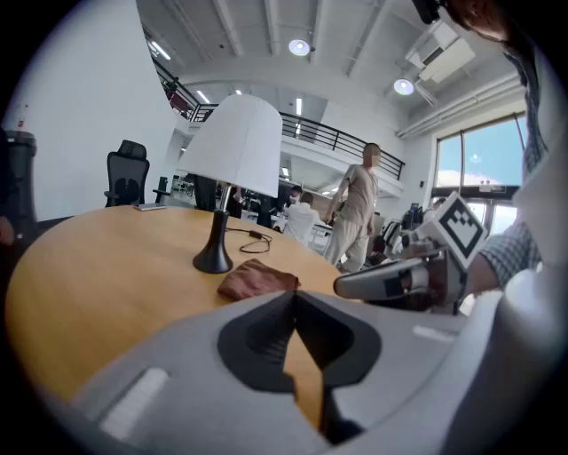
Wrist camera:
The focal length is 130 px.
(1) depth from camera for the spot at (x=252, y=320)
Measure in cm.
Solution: 6.5 cm
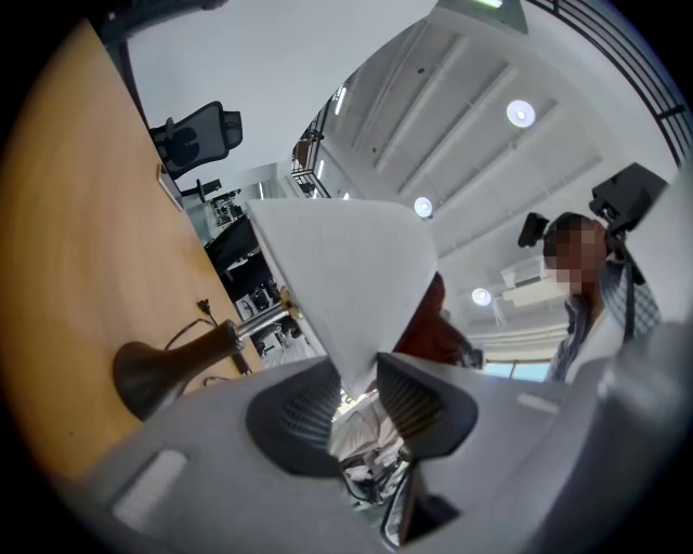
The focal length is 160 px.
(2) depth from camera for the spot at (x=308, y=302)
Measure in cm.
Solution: 7.3 cm
